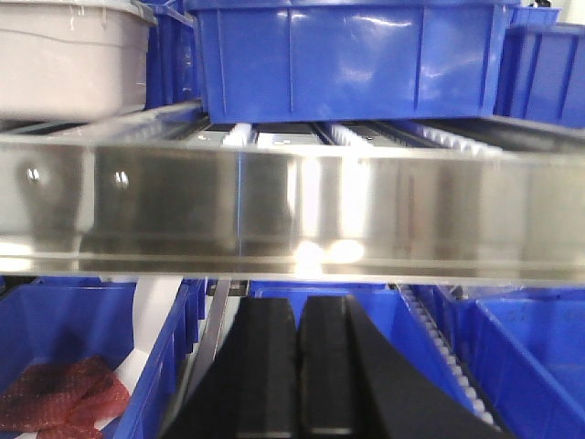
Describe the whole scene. A wide, shiny metal beam or conveyor edge runs across the middle of the view. Blue plastic bins sit above and below it, with a pale container at the upper left and something dark red in the lower left. The dark fingers of the gripper reach up from the bottom of the photo.
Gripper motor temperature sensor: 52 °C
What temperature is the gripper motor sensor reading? 52 °C
Is the rail near (292, 214) less than 20 inches away from where the picture was taken? True or false? true
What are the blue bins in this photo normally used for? They are normally used for holding, sorting or carrying items.
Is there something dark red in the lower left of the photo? Yes, there is a dark red item in the lower left.
